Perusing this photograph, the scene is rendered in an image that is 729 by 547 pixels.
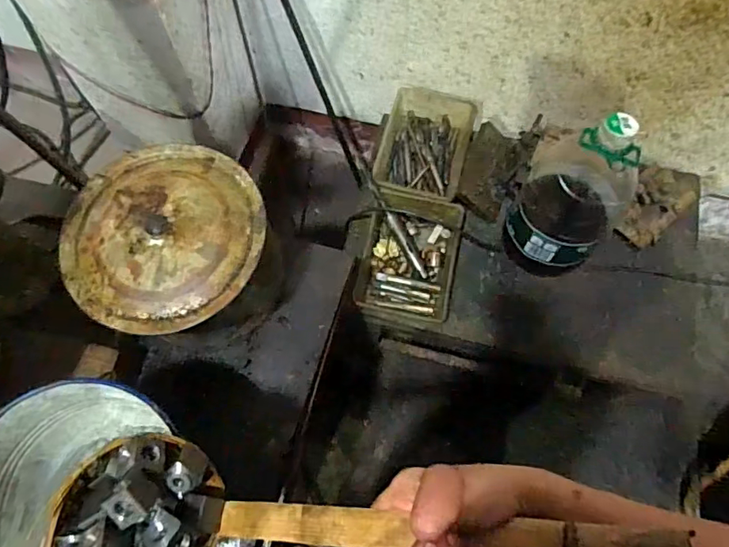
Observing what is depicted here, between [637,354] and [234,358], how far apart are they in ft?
2.584

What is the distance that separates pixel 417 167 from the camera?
3.726 ft

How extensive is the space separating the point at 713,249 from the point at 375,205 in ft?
3.892

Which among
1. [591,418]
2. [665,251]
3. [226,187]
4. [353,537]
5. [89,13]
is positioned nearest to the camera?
[353,537]

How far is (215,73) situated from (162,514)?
0.987m

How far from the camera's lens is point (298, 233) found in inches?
64.14

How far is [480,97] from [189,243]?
0.891 metres

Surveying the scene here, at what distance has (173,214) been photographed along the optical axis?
641 millimetres

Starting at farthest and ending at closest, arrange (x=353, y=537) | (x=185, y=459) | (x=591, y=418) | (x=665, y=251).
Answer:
1. (x=591, y=418)
2. (x=665, y=251)
3. (x=185, y=459)
4. (x=353, y=537)

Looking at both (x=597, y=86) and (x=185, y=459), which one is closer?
(x=185, y=459)

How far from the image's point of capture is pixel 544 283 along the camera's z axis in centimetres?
107.1

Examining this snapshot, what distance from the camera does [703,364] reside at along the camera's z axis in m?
1.470

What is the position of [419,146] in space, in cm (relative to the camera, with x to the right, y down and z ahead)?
(12.0, -28.1, 114.1)

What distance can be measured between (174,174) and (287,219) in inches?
39.28

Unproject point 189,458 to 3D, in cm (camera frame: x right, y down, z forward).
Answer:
(-15.4, 16.2, 44.6)

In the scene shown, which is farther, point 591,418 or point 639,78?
point 591,418

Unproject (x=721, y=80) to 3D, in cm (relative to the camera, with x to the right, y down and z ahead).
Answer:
(71.1, -38.6, 105.8)

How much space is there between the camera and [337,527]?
1.318ft

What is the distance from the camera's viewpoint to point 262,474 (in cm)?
73.7

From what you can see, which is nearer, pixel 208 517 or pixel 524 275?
pixel 208 517

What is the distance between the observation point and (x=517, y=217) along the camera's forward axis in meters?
0.967

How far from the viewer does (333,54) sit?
4.044 feet

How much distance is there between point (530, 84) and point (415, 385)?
805mm
